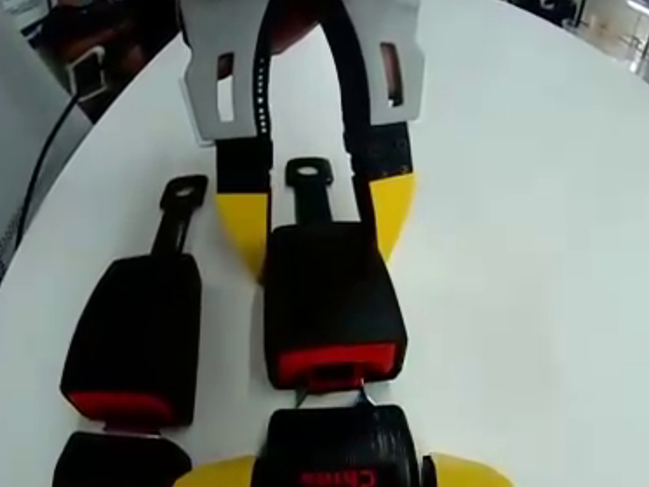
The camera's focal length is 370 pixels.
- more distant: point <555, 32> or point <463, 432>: point <555, 32>
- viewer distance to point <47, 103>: 0.26 m
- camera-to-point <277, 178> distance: 0.24 m
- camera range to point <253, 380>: 0.14 m
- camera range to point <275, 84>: 0.36 m
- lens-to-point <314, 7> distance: 0.14 m
